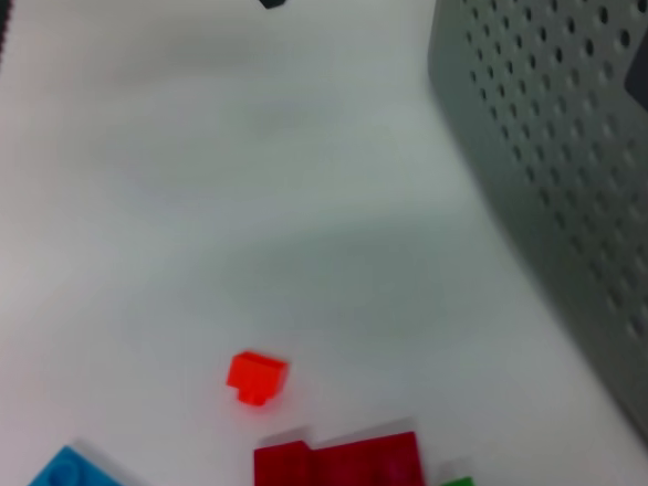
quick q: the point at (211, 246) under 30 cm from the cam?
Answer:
Yep.
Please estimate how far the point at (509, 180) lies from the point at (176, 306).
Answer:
12.6 cm.
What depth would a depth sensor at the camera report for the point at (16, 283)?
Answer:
23.9 cm.
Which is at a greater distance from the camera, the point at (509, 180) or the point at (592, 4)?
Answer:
The point at (509, 180).
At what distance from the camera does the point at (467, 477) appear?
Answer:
19.1 cm.
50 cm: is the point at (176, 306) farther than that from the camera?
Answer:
Nope.
